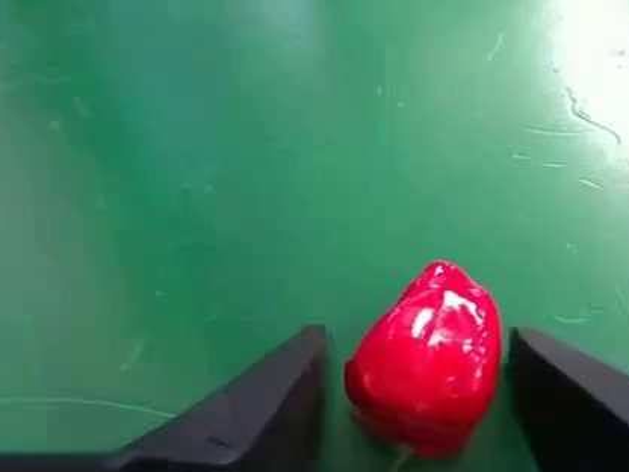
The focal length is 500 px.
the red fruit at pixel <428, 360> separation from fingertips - 3 centimetres
